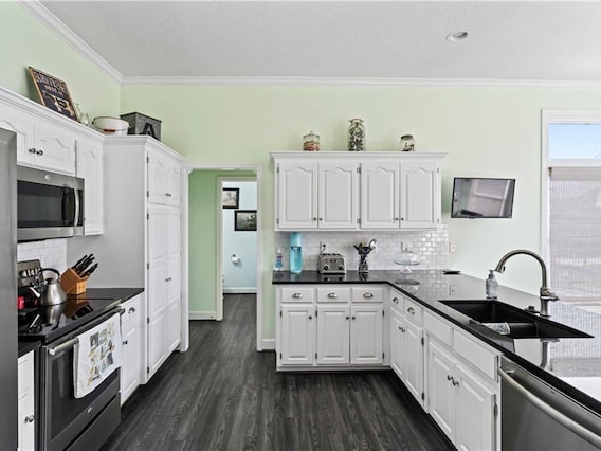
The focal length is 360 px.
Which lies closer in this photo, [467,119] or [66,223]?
[66,223]

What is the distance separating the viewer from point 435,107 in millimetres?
4218

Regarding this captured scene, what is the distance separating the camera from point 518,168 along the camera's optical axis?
428 cm

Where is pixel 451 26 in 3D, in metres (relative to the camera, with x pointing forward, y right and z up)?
(2.99, 1.23, 1.62)

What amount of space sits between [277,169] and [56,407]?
2.69 metres

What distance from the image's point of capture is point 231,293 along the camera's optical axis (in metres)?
7.28

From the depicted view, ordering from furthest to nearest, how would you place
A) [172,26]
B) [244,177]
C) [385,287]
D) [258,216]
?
[244,177]
[258,216]
[385,287]
[172,26]

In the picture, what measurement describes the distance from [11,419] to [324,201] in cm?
297

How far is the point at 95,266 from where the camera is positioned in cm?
272

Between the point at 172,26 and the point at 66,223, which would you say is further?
the point at 172,26

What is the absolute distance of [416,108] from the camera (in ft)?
13.8

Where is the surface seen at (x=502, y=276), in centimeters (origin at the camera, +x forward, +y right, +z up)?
(427, 233, -59)

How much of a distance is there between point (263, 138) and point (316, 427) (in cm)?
293

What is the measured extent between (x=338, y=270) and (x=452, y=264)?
1.40 metres

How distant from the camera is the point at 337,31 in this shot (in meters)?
3.01

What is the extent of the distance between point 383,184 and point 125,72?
3.03m

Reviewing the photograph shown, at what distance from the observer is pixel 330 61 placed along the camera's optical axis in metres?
3.63

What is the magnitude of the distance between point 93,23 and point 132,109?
4.06ft

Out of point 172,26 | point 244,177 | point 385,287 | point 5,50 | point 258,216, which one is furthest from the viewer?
point 244,177

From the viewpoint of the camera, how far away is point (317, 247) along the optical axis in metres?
4.13

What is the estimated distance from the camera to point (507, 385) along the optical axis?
64.7 inches

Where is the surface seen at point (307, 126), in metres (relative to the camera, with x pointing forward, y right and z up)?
(4.14, 0.07, 1.14)

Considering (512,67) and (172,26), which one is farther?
(512,67)
